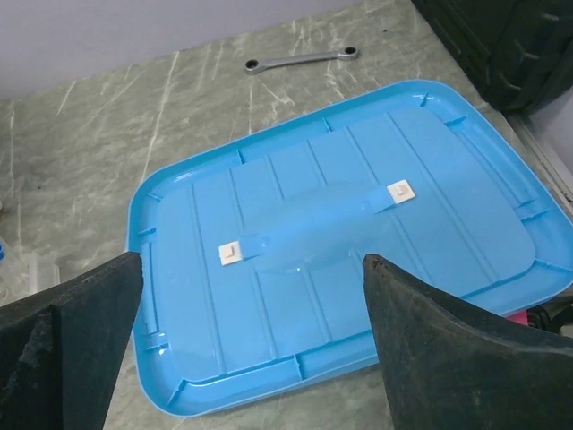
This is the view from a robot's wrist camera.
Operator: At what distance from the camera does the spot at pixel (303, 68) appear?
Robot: 47.2 centimeters
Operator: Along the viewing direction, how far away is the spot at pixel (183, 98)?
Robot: 47.2 centimeters
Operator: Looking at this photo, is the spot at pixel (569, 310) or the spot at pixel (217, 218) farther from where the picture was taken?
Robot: the spot at pixel (217, 218)
